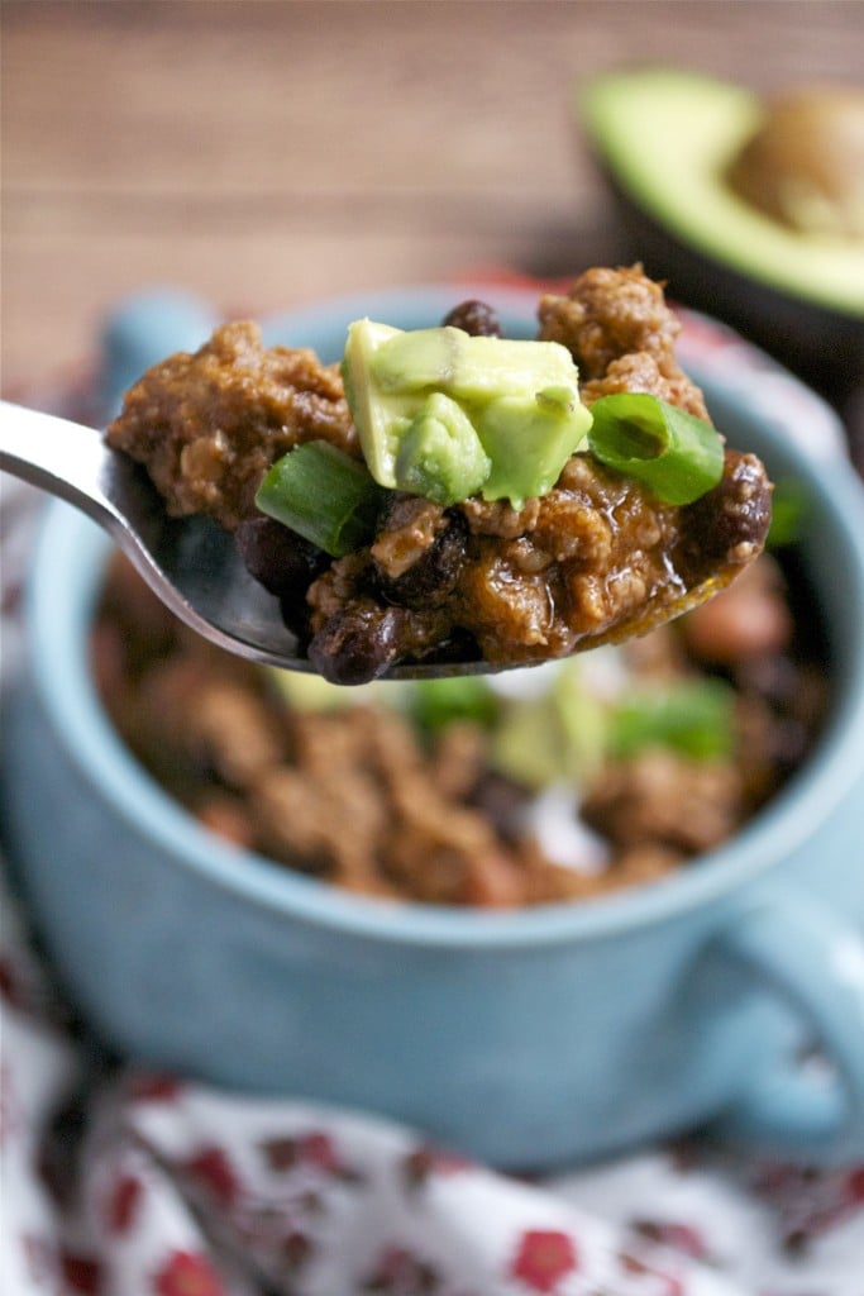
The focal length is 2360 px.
What depth does the camera see the black bean at pixel (430, 570) at in mm? Answer: ~181 mm.
What's the range from the camera to the sliced green onion at pixel (657, 444) in mm? Answer: ~185 mm.
Please estimate how far the point at (597, 518) lies from the sliced green onion at pixel (657, 444). Use mm. Answer: ~7 mm.
